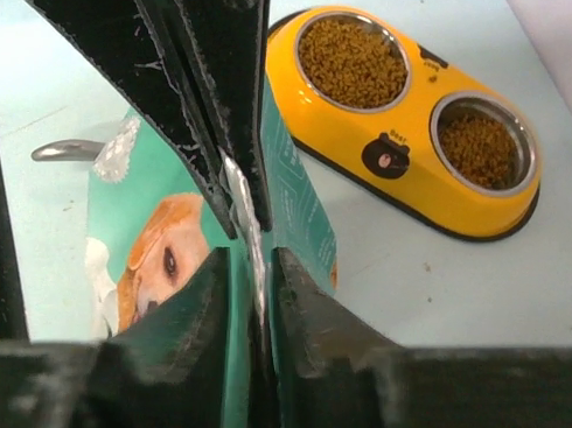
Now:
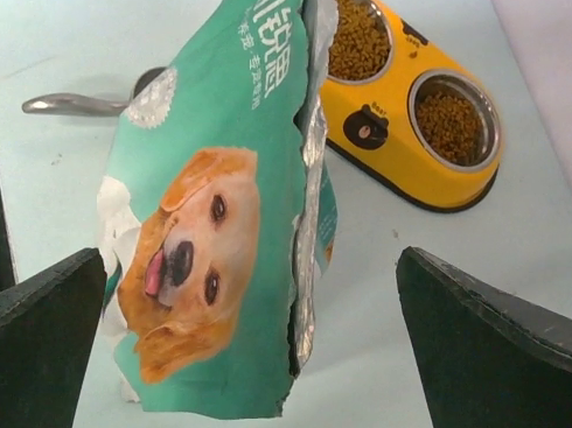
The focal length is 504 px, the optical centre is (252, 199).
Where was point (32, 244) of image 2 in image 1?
[42, 292]
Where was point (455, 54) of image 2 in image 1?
[480, 74]
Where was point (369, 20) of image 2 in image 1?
[383, 47]
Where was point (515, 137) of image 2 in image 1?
[556, 157]
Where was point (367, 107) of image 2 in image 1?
[385, 136]
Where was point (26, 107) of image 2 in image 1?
[35, 155]
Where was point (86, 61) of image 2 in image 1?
[99, 108]
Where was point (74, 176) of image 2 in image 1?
[85, 221]
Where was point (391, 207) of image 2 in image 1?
[421, 238]
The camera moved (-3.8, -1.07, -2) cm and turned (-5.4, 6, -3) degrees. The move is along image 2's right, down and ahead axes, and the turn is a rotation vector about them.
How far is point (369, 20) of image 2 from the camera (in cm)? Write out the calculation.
Match in image 1: (383, 47)
Lens distortion: small
Corrected for the turn = (383, 47) rotated by (5.4, -6, 3) degrees = (340, 3)
Shift in x = 340 - 369 = -29 px
Pixels from centre = 340 - 252 = 88 px
Depth = (focal length * move right - pixels from centre * move ahead) / shift = (504 * (-3.8) - 88 * (-2)) / (-29) = (-1915.2 - (-176)) / (-29) = -1739.2 / (-29) = 60.0 cm
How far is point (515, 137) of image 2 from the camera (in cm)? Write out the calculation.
Match in image 1: (556, 157)
Lens distortion: small
Corrected for the turn = (556, 157) rotated by (5.4, -6, 3) degrees = (494, 126)
Shift in x = 494 - 515 = -21 px
Pixels from centre = 494 - 252 = 242 px
Depth = (focal length * move right - pixels from centre * move ahead) / shift = (504 * (-3.8) - 242 * (-2)) / (-21) = (-1915.2 - (-484)) / (-21) = -1431.2 / (-21) = 68.2 cm
